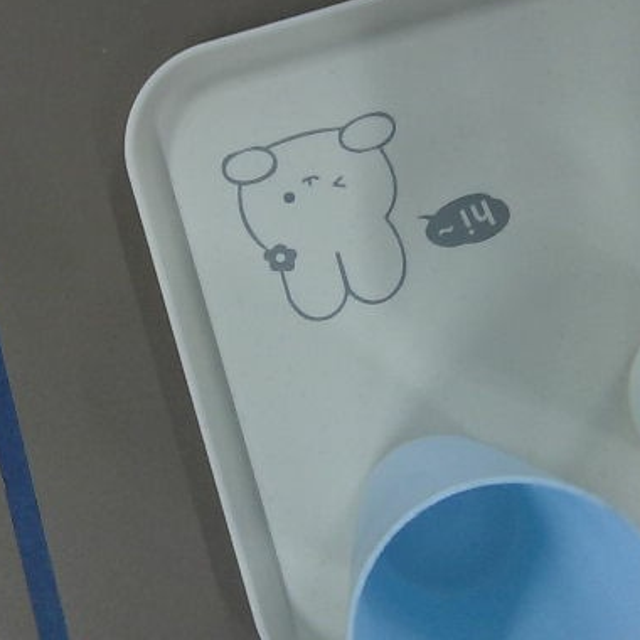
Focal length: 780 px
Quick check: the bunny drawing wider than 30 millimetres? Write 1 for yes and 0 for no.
1

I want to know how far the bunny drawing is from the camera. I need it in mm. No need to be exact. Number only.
265

